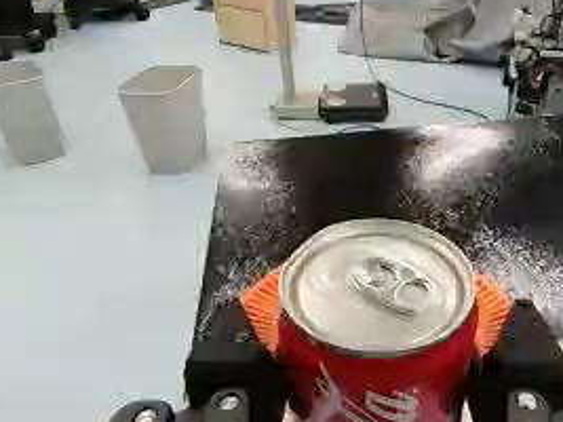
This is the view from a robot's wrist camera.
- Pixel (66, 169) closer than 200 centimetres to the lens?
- No.
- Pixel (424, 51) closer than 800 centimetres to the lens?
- Yes.
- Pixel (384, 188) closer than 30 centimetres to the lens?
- No.
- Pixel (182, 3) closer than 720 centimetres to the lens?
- Yes.
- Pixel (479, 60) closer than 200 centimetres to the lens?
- No.
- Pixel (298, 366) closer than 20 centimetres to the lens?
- Yes.
